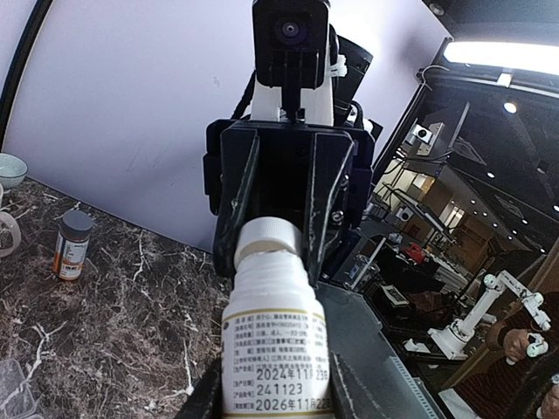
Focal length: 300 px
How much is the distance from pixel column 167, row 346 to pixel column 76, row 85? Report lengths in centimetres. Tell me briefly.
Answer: The straight-line distance between pixel column 167, row 346 and pixel column 76, row 85 is 62.1 cm.
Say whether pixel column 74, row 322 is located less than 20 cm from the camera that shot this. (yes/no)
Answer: No.
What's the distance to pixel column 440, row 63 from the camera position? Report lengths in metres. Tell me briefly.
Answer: Measured from the camera, pixel column 440, row 63 is 0.677 m away.
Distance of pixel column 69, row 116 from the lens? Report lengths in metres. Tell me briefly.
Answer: Seen from the camera, pixel column 69, row 116 lies at a depth of 0.597 m.
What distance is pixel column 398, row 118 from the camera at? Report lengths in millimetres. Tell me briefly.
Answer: Pixel column 398, row 118 sits 794 mm from the camera.
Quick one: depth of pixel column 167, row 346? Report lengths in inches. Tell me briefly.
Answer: From the viewpoint of this photo, pixel column 167, row 346 is 16.5 in away.
